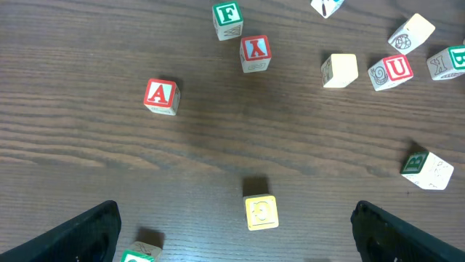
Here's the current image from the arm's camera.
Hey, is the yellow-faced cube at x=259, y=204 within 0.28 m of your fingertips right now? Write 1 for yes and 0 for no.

1

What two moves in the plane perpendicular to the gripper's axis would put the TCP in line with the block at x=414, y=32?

0.217 m to the right; 0.055 m up

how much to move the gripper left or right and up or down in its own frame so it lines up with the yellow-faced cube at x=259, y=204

0.025 m to the right; 0.094 m down

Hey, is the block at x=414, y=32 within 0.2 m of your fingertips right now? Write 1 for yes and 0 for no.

0

